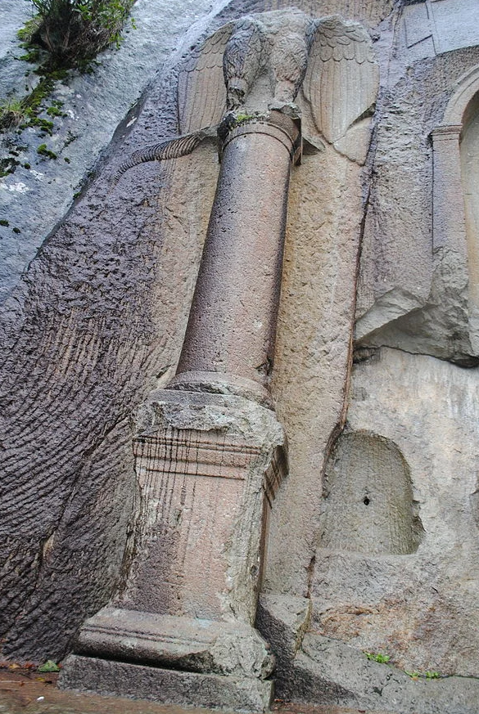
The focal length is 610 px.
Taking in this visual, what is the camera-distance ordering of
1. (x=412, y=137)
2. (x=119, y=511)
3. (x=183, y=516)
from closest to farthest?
1. (x=183, y=516)
2. (x=119, y=511)
3. (x=412, y=137)

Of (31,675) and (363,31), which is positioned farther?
(363,31)

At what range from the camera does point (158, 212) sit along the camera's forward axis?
153 inches

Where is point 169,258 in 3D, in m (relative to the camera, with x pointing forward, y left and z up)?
(3.74, 0.43, 0.60)

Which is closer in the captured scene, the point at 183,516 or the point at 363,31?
the point at 183,516

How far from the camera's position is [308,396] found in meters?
3.33

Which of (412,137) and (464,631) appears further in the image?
(412,137)

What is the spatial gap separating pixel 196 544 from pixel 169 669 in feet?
1.53

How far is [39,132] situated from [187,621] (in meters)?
3.60

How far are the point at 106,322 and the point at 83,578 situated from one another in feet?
4.53

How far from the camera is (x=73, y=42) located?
5.01 m

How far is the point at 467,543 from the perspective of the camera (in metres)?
3.16

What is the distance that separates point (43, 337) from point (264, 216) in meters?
1.39

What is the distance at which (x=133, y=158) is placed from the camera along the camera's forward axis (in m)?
4.18

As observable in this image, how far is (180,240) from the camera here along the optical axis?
3.82m

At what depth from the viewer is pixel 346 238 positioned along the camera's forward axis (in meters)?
3.72

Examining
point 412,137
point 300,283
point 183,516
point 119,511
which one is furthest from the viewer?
point 412,137

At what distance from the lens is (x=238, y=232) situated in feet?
10.6

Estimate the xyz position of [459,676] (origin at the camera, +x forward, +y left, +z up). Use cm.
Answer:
(278, -100, -145)

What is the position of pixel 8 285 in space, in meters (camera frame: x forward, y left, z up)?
(3.66, 1.39, 0.43)

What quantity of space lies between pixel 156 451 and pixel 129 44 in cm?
415

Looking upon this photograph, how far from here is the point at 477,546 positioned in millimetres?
3155

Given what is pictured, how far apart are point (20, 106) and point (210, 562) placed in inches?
149
